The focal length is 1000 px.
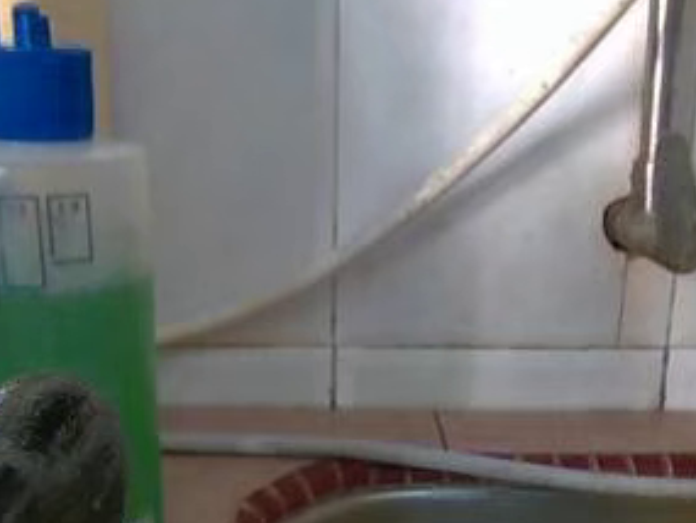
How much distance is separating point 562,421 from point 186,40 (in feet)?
0.94

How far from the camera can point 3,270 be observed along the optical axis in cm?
27.2

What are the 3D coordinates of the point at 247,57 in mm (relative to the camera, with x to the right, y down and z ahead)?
(-51, -103, 517)

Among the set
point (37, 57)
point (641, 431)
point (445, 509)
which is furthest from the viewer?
point (641, 431)

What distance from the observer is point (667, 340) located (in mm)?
557

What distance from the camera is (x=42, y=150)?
27.7 cm

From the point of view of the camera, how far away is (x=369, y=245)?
51.9 cm

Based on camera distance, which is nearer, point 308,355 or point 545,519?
point 545,519

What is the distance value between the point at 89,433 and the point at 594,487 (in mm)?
421

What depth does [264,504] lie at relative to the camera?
0.45m

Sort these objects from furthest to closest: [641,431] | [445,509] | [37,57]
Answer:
[641,431]
[445,509]
[37,57]

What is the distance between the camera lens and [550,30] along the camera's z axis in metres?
0.52

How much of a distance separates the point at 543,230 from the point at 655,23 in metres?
0.12

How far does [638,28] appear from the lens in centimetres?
51.4

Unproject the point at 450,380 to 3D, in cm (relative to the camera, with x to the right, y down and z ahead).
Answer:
(5.8, 6.8, 55.6)

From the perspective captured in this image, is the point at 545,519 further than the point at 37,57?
Yes

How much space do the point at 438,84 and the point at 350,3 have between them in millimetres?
60

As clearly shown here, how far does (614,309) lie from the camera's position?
1.812 feet

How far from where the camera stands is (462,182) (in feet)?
1.75

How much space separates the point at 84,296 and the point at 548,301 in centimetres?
32.9

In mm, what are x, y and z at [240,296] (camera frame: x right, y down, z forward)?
(-59, 20, 540)

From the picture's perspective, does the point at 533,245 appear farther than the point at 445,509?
Yes

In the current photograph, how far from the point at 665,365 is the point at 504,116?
184 millimetres
